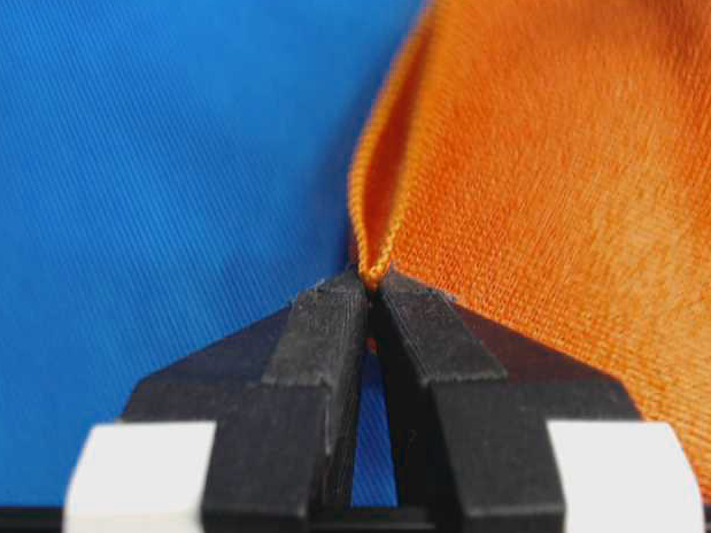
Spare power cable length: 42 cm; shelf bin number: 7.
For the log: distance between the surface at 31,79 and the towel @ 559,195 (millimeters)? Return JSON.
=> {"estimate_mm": 140}
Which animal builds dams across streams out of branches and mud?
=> Beavers build dams from branches and mud.
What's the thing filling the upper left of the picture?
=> It's a smooth blue fabric with a fine diagonal weave.
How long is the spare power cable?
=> 42 cm.
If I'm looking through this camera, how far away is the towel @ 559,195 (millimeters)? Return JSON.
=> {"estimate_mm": 179}
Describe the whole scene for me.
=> A close-up of two dark gripper fingers coming together at a fold of orange cloth. Smooth blue fabric fills the left side and shows between the fingers. The orange cloth covers most of the right side.
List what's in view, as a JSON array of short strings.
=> ["orange cloth", "blue fabric", "black gripper fingers with white parts"]
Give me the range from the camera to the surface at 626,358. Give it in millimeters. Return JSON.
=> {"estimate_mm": 169}
